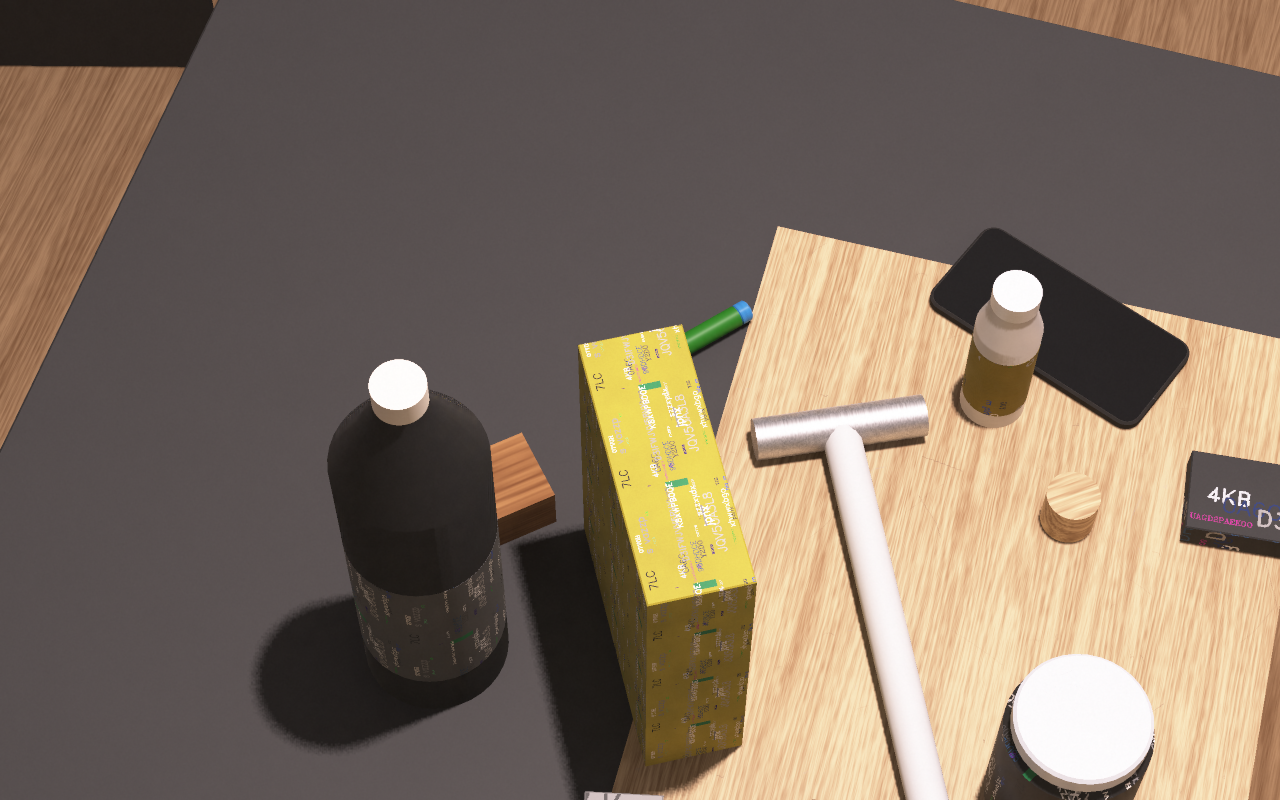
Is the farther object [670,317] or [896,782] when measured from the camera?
[670,317]

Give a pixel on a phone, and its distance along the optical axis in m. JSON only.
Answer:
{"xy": [1078, 329], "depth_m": 1.715}

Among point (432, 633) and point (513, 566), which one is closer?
point (432, 633)

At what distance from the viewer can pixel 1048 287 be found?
5.681 feet

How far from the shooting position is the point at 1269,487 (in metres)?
1.64

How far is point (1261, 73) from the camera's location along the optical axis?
1.83 m

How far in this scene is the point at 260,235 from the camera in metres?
1.76

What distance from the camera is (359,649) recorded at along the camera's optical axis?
161.0 cm

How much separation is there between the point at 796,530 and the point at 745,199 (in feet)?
0.83

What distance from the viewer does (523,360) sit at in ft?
5.62

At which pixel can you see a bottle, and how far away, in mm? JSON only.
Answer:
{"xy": [421, 539], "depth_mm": 1398}

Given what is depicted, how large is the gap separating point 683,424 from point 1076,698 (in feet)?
0.88

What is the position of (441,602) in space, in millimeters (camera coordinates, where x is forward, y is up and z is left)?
(1468, -113, 111)

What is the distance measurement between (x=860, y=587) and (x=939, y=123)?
0.37 metres

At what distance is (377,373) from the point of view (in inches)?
53.03

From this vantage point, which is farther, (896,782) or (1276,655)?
(1276,655)

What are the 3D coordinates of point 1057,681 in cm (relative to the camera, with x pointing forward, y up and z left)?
(146.9, -15.7, -23.3)

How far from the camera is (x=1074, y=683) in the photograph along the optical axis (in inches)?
57.81

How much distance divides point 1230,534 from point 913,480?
199 mm
